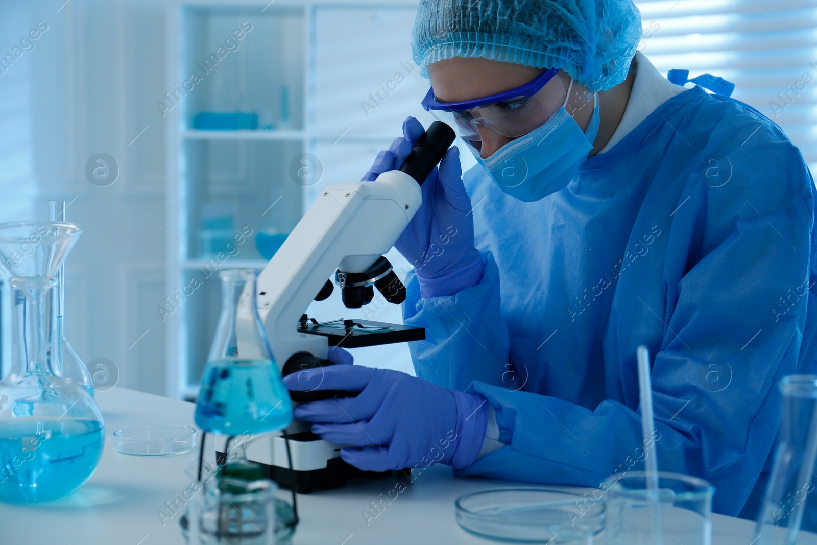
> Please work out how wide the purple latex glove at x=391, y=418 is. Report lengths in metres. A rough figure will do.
0.08 metres.
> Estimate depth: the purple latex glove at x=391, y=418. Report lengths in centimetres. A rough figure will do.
89 centimetres.
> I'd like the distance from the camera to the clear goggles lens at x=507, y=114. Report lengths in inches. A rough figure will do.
42 inches.
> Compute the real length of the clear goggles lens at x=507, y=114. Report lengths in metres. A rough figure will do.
0.15 metres.
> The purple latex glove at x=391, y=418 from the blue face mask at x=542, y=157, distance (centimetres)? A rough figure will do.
34 centimetres.
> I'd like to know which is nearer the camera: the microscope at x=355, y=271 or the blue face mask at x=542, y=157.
The microscope.
